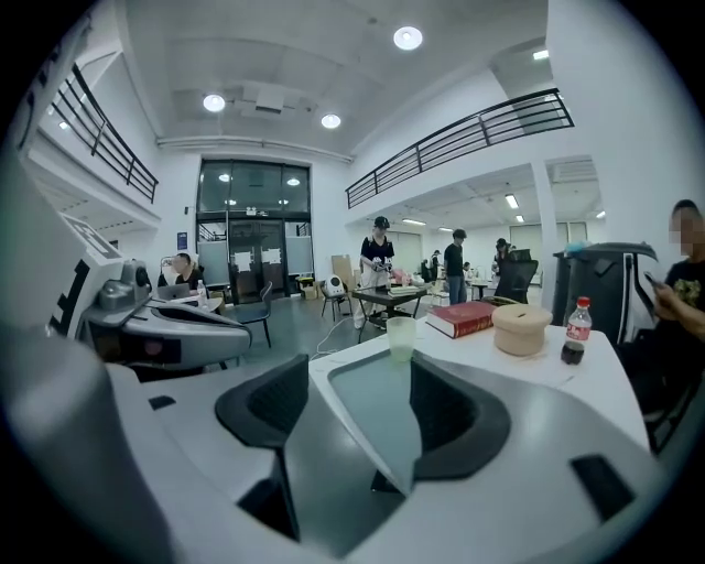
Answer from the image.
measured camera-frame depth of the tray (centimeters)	26
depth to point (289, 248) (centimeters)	513
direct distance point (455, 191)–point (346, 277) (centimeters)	403
